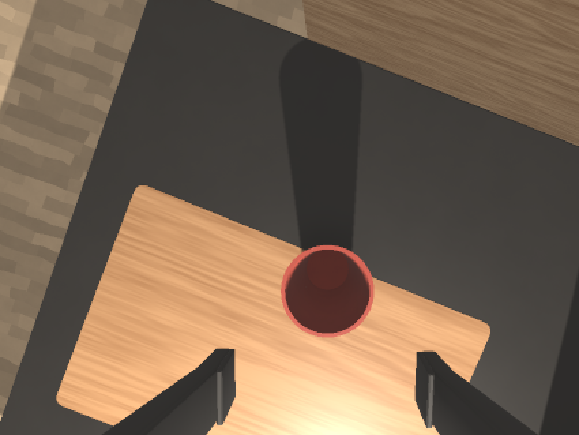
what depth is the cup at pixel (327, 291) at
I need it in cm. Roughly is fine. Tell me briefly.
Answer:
Around 35 cm.
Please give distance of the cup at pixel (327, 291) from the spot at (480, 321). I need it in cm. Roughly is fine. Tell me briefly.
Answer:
That's roughly 16 cm.
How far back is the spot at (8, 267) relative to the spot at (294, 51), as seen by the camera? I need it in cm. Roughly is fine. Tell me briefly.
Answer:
100 cm more distance.
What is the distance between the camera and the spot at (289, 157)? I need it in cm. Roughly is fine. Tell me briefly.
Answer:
It's 36 cm away.
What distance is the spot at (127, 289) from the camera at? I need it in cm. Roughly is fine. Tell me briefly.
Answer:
Looks like 38 cm.
